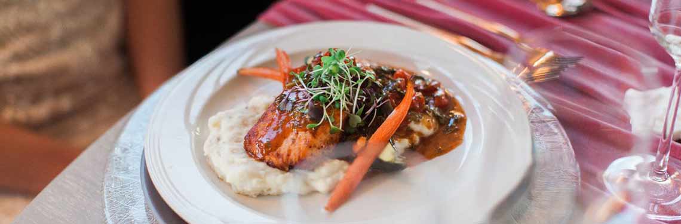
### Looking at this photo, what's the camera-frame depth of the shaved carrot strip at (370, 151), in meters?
0.591 meters

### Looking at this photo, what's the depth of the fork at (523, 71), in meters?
0.629 meters

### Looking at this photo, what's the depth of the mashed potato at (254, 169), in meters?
0.580 meters

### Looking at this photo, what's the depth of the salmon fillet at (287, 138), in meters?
0.597 meters

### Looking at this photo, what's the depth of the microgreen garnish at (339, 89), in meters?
0.603 meters

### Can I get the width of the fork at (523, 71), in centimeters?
2.8 centimeters

